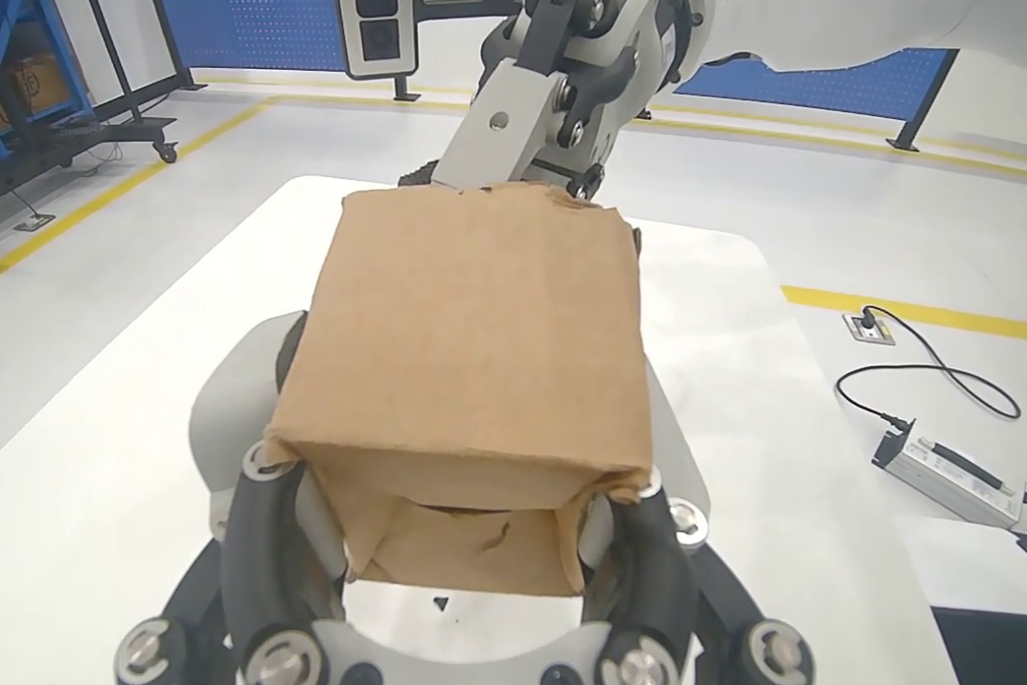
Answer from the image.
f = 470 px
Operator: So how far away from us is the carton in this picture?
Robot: About 9.7 cm.
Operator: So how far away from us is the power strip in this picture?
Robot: About 93.6 cm.
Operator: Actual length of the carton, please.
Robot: About 10.1 cm.
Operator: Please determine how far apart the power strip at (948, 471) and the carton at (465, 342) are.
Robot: About 135.1 cm.
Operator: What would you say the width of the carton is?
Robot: About 7.0 cm.
